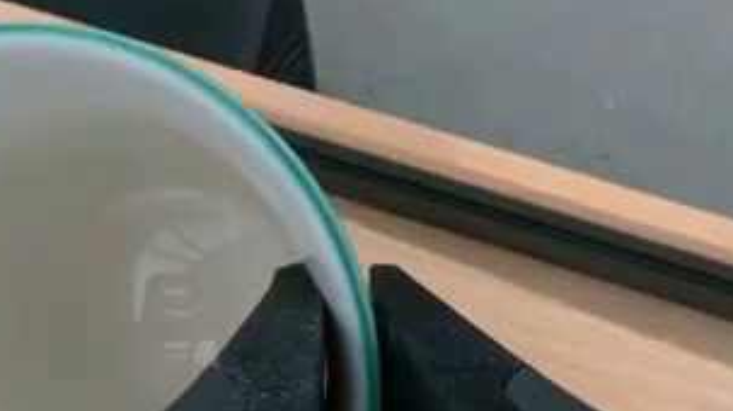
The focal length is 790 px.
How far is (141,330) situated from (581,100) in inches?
43.24

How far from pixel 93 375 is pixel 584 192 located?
257 mm

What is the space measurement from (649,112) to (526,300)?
0.893 meters

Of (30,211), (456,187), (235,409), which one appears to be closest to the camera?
(235,409)

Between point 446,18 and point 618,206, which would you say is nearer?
point 618,206

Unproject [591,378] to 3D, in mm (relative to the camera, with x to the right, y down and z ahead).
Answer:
(93, 73, 349)

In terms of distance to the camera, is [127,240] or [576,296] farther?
[576,296]

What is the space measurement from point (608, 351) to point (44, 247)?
277 mm

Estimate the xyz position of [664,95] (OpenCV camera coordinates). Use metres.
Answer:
(0.420, -0.159, 1.168)

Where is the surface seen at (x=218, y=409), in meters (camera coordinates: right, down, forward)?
(-0.013, 0.017, 0.066)

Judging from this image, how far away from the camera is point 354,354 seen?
0.298ft

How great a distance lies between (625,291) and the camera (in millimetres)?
354

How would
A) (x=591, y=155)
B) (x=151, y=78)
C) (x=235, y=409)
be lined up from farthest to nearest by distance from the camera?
(x=591, y=155)
(x=151, y=78)
(x=235, y=409)

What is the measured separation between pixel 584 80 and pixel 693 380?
0.875 m

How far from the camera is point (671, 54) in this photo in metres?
1.178

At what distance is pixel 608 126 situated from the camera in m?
1.159

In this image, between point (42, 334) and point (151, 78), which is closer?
point (151, 78)

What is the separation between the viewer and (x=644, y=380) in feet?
1.145

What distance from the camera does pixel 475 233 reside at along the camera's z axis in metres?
0.352

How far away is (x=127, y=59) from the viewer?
94 millimetres

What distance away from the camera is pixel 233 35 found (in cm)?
68.2

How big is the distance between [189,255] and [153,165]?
0.020 metres

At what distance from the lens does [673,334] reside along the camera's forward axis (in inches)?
13.86
